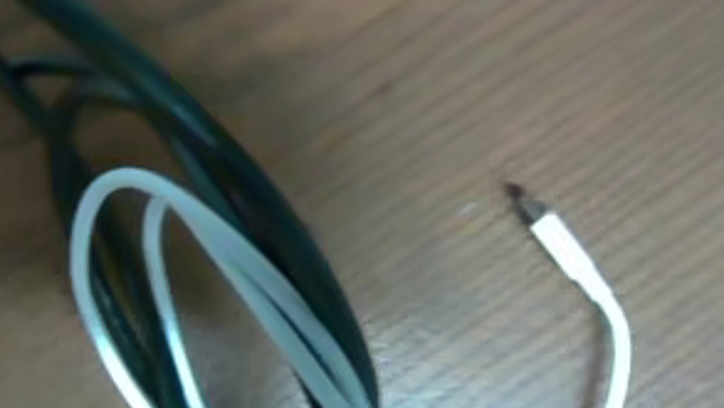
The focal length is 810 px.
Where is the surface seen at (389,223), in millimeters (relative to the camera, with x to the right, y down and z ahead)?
(6, 5, 196)

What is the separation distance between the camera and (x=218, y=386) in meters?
0.185

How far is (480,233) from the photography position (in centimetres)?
20.0

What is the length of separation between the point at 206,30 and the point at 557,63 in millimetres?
88

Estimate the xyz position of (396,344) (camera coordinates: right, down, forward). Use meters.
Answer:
(0.008, 0.034, 0.193)

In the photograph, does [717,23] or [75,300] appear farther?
[717,23]

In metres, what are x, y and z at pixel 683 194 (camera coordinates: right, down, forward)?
(0.083, -0.002, 0.210)

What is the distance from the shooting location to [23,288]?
0.180 meters

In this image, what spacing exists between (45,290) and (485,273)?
0.105 meters

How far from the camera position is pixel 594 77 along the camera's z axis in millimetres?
209

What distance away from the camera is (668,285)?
207mm

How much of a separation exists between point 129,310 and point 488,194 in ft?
0.298

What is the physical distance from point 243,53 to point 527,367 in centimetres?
10.3

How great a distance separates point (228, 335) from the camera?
187 mm

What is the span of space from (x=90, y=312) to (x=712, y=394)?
0.514ft

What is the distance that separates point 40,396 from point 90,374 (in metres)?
0.012

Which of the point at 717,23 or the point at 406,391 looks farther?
the point at 717,23

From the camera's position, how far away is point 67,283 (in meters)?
0.182

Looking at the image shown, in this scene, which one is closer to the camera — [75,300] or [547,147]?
[75,300]

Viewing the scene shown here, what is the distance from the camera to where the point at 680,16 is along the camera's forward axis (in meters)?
0.215

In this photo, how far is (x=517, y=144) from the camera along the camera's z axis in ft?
0.668
